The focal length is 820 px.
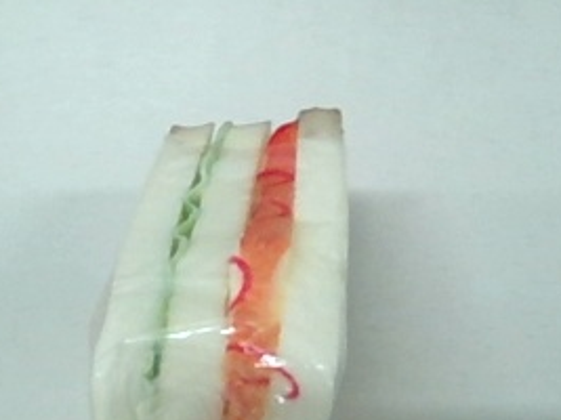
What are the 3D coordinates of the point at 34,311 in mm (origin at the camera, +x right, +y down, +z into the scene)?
(-88, 36, 286)

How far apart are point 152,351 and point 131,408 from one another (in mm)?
11

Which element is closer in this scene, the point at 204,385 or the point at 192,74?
the point at 204,385

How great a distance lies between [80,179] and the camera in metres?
0.289

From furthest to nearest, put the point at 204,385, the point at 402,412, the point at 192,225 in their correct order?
the point at 402,412, the point at 192,225, the point at 204,385

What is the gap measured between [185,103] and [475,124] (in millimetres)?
100

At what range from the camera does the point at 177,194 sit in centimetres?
17.7

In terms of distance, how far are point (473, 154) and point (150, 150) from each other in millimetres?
112

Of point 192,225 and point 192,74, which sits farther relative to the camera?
point 192,74

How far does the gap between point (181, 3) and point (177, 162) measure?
12.0 cm

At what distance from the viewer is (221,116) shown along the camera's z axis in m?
0.288

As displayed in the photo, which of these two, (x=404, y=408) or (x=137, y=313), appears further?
(x=404, y=408)

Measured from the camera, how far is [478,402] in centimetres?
27.8

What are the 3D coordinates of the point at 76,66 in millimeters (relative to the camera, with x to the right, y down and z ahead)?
(-72, -50, 291)

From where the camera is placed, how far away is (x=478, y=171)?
0.283 meters

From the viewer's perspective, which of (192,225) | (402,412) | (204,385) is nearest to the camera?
(204,385)

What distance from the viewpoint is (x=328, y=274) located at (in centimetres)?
15.5

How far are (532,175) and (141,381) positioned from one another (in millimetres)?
187

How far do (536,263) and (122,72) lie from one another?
0.518 ft

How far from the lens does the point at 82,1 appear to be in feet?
0.959

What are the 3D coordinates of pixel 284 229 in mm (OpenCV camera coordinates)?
(1, 4, 165)

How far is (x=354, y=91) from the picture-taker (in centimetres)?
28.7

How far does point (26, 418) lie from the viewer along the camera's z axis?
284 mm
